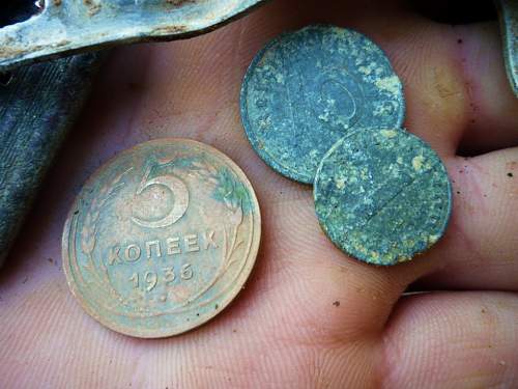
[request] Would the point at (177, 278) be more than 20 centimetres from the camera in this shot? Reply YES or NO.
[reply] NO
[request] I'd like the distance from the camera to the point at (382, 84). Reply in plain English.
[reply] It's roughly 10.1 centimetres from the lens.
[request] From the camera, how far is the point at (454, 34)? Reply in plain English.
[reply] Around 10.6 centimetres.
